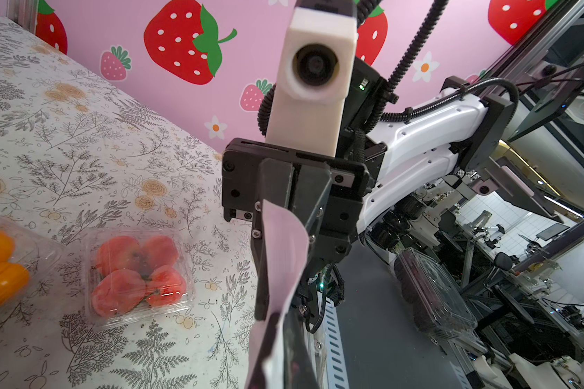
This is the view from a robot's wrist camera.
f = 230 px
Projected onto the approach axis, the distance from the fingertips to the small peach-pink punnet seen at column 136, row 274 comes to 111 mm.
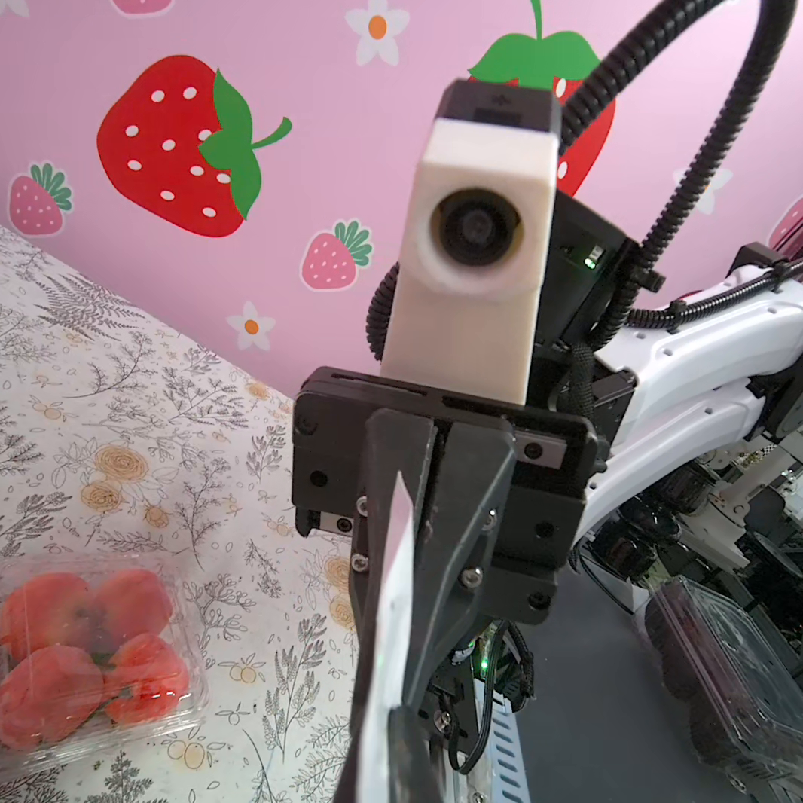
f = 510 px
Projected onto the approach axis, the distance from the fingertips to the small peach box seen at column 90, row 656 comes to 111 mm.
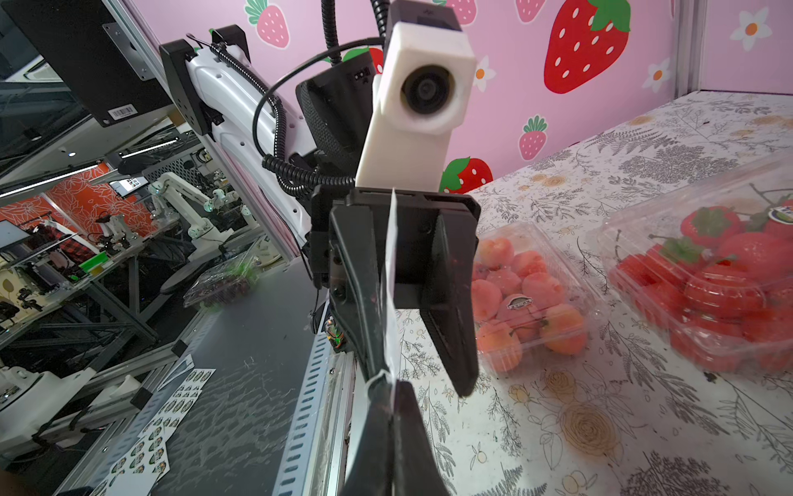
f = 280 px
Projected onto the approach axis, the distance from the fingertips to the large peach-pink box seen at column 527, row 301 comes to 170 mm.
